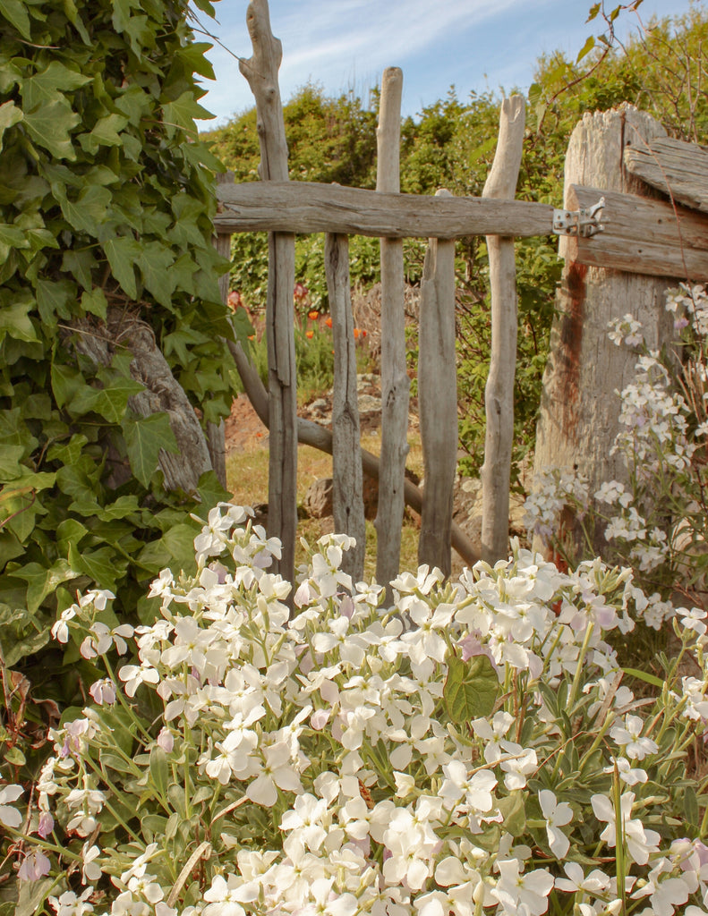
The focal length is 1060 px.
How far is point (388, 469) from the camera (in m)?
1.507
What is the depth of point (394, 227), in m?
1.429
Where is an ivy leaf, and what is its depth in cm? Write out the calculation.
Location: (147, 443)
Endpoints: (143, 486), (153, 413)
Span in pixels = √((153 - 143)² + (486 - 413)²) = 74 px
Actual span ≈ 7.5 cm
Distance from the camera = focal length · actual span / span in pixels = 1060 · 7.5 / 74 = 107.4 cm
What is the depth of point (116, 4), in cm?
106.1
